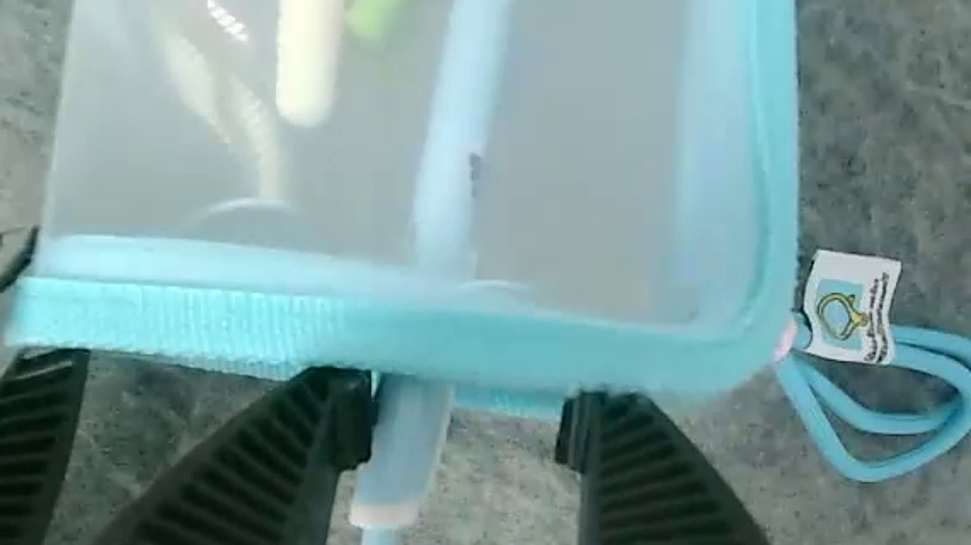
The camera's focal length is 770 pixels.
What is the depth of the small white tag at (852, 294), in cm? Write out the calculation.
Actual span ≈ 3.1 cm
Endpoints: (844, 359), (857, 255)
Apparent span = √((857 − 844)² + (359 − 255)²) = 105 px
Distance from the camera = focal length × actual span ÷ apparent span = 770 × 3.1 ÷ 105 = 22.7 cm
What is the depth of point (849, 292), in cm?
22.2
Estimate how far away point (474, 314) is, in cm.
11.6
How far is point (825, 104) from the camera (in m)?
0.210
